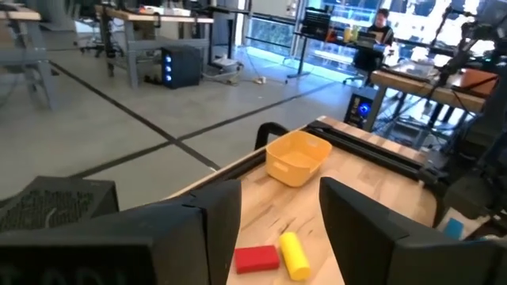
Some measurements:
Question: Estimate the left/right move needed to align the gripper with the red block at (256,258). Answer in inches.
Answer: Left by 0.4 in.

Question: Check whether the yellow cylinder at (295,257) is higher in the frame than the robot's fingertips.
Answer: No.

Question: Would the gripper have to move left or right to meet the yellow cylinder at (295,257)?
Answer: Right.

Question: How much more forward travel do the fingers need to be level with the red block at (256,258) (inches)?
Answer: 7.2 in.

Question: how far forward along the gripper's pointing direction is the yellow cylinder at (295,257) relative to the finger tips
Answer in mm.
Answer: 180 mm.

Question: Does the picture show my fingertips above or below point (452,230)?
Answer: Above.

